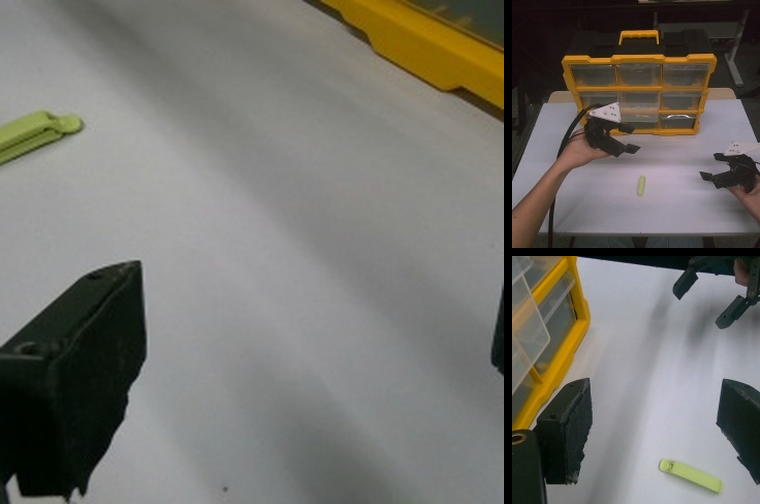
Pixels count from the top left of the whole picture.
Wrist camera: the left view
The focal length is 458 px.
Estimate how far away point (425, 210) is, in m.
0.196
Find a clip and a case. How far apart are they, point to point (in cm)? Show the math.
Clip: pixel (9, 145), depth ~ 22.3 cm
Case: pixel (503, 72), depth ~ 20.9 cm
Offset across the image ~ 23.7 cm
Depth offset = 22.3 - 20.9 = 1.4 cm
Distance = sqrt(offset across the image**2 + depth offset**2) = sqrt(23.7**2 + 1.4**2) = 23.7 cm
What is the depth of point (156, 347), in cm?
16.9
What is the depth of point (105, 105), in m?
0.251
